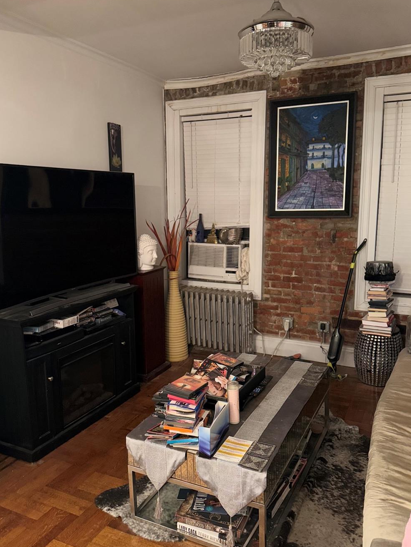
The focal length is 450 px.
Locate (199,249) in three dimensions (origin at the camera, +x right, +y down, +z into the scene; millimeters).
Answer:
(-59, -245, 4520)

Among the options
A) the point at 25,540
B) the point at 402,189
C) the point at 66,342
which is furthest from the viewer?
the point at 402,189

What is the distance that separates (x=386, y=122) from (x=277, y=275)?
156cm

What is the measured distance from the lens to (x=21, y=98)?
112 inches

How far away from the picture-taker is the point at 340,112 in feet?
12.3

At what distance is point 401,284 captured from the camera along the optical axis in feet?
12.3

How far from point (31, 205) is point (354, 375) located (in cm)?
287

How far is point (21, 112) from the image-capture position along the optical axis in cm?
285

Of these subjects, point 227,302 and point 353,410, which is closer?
point 353,410

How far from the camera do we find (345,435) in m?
2.85

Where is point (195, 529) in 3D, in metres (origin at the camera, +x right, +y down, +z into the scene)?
(-0.05, 1.14, 2.00)

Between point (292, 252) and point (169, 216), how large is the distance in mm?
1306

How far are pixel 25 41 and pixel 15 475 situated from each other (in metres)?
2.62

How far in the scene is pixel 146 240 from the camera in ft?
12.4

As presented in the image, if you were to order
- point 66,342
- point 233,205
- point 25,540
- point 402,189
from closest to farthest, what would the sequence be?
point 25,540 → point 66,342 → point 402,189 → point 233,205

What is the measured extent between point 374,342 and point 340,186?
4.30 feet

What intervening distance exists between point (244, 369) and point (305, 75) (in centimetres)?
263

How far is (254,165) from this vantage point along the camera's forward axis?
4125 millimetres

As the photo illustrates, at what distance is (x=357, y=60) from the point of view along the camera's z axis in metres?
3.63

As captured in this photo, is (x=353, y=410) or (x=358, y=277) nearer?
(x=353, y=410)

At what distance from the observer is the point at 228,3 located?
103 inches

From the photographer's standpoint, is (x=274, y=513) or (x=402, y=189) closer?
(x=274, y=513)

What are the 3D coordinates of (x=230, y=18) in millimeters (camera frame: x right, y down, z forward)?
(155, -1606, 2848)
